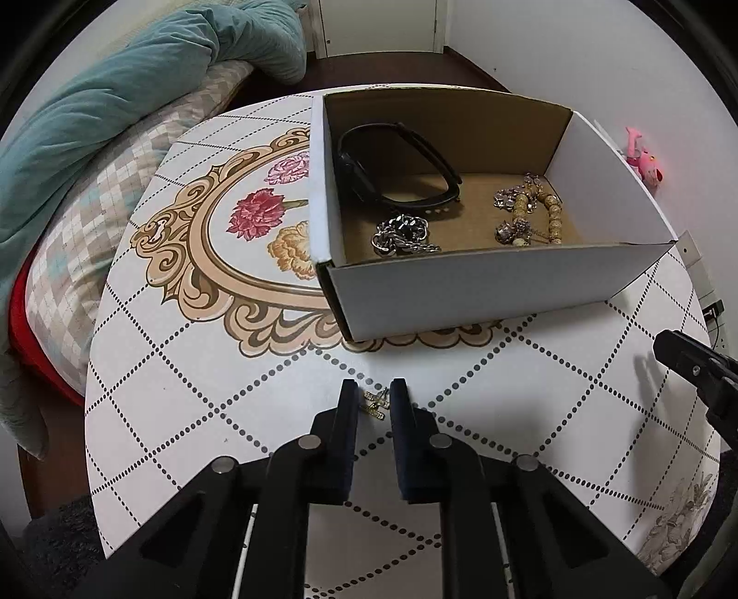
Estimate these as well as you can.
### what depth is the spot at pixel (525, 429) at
11.8 cm

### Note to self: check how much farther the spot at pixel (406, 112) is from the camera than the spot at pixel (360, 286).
4.8 cm

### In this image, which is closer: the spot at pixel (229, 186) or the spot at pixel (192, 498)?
The spot at pixel (192, 498)

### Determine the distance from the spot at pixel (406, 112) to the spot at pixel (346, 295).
12.3 cm

